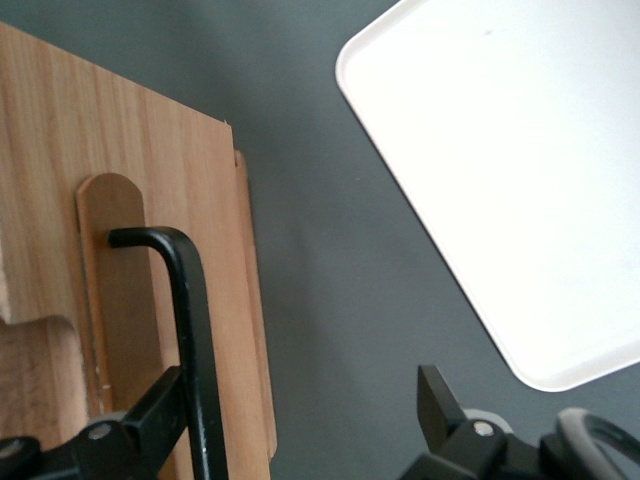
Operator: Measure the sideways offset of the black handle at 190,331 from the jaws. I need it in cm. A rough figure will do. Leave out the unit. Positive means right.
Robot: -4
